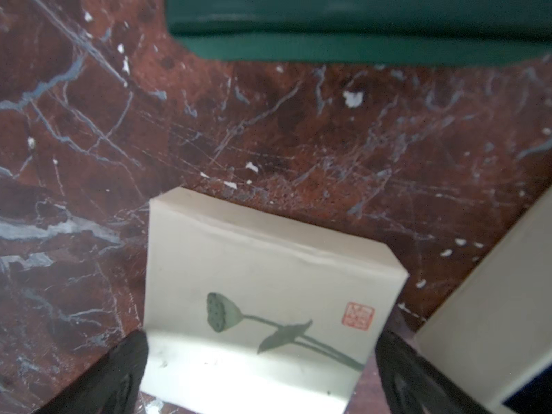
Q1. I need the actual distance from the point at (331, 315) to the dark-lined cream tray at (510, 280), not the on-screen one. I need it in centimeters.
A1. 5.8 centimeters

Q2. Is the dark-lined cream tray at (510, 280) less than 5.1 centimeters from the camera?
A2. no

Q3. How far away from the viewer does the point at (86, 366) sit? I need it in centimeters.
A3. 13.2 centimeters

